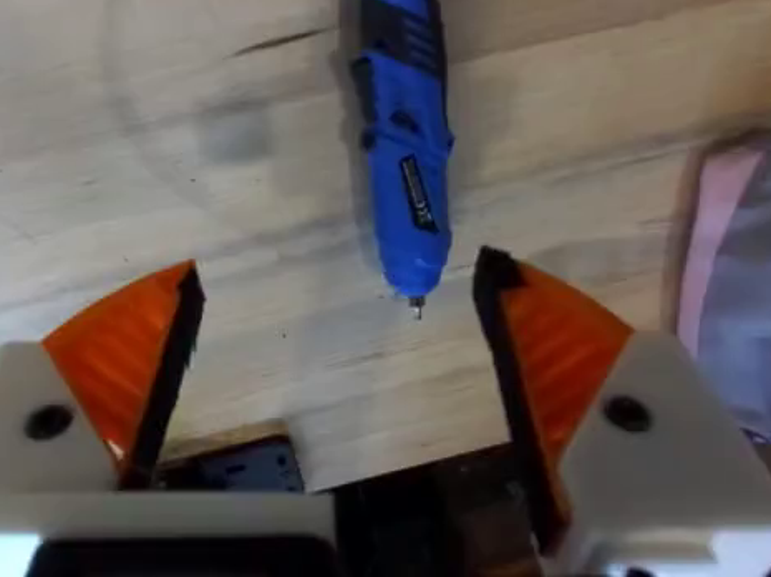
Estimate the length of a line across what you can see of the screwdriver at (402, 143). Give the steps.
Actual size ≈ 5.2 cm
Edges: (363, 147), (452, 138)
Size in pixels = sqrt((452 - 363)^2 + (147 - 138)^2) = 89 px
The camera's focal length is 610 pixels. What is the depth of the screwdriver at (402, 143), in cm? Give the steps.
Depth = focal length * actual size / size in pixels = 610 * 5.2 / 89 = 35.6 cm
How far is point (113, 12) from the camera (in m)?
0.334
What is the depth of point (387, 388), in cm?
44.4
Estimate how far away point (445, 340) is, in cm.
43.8
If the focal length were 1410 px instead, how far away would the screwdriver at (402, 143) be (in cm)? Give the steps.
Depth = focal length * actual size / size in pixels = 1410 * 5.2 / 89 = 82.4 cm
